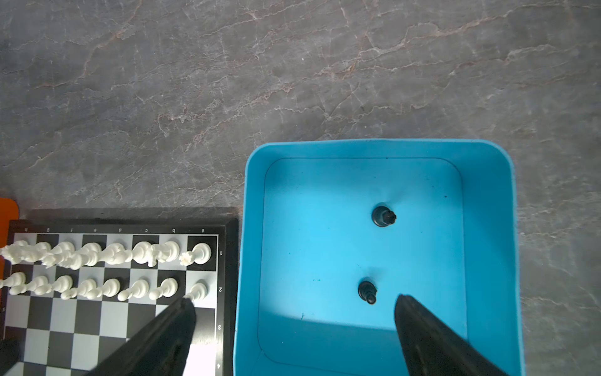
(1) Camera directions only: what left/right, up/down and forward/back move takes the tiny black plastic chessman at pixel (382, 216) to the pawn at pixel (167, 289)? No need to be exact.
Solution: left 19 cm, down 7 cm, forward 2 cm
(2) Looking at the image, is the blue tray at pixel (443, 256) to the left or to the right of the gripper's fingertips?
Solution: right
